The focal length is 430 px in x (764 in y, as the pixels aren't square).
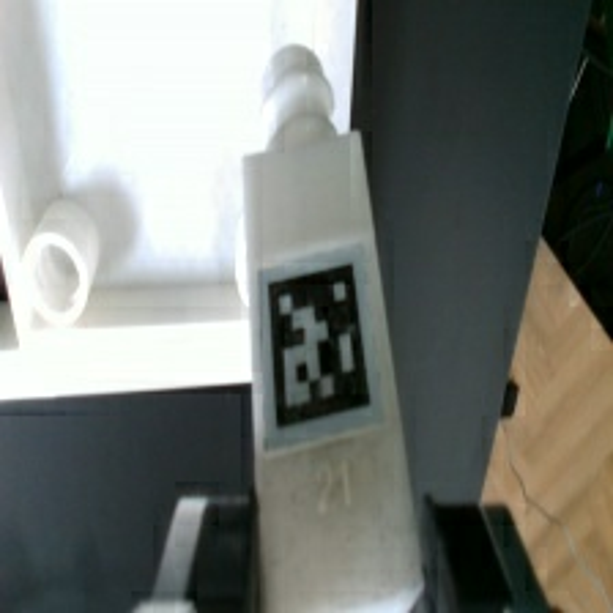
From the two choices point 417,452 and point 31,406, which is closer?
point 31,406

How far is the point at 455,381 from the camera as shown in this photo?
34.3 cm

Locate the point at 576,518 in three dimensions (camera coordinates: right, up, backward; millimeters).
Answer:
(930, -428, -1520)

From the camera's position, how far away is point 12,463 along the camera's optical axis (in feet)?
1.017

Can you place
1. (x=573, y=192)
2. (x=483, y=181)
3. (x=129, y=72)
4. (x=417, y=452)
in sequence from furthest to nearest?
1. (x=573, y=192)
2. (x=417, y=452)
3. (x=483, y=181)
4. (x=129, y=72)

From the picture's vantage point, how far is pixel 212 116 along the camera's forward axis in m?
0.253

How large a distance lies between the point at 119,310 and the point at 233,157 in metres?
0.087

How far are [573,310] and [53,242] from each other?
1331 millimetres

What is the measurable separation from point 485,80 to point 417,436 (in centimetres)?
16.4

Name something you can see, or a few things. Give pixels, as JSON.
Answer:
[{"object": "leg", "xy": [321, 329]}]

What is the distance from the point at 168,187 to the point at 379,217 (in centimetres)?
13.5

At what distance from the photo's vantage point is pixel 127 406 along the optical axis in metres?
0.309

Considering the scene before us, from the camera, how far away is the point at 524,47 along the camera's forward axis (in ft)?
0.883

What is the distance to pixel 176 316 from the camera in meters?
0.261

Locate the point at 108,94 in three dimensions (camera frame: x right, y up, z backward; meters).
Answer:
(-0.113, 0.065, -0.242)

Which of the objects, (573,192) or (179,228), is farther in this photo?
(573,192)

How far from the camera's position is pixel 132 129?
0.249m

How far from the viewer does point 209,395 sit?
0.315 m
